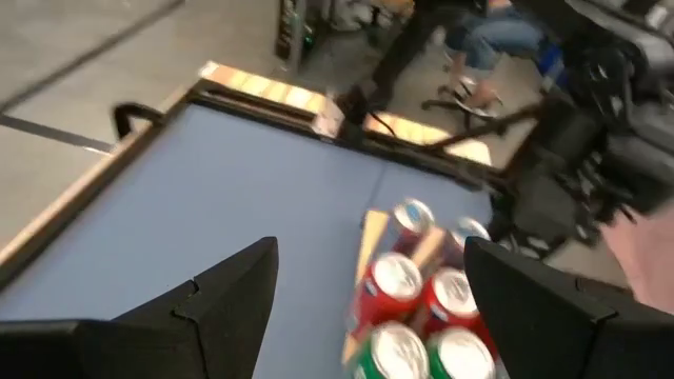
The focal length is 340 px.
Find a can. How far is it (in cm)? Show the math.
Pixel: (459, 357)
Edges: (428, 353), (489, 353)
Size in pixels = 489 − 428 = 61 px
True size ≈ 6.3 cm
Depth = focal length × true size / size in pixels = 340 × 6.3 / 61 = 35.1 cm
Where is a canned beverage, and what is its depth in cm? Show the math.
Pixel: (392, 358)
Edges: (360, 350), (424, 350)
Size in pixels = 424 − 360 = 64 px
True size ≈ 6.1 cm
Depth = focal length × true size / size in pixels = 340 × 6.1 / 64 = 32.4 cm
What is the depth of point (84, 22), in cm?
232.6
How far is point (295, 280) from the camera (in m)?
0.529
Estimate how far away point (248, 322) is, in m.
0.081
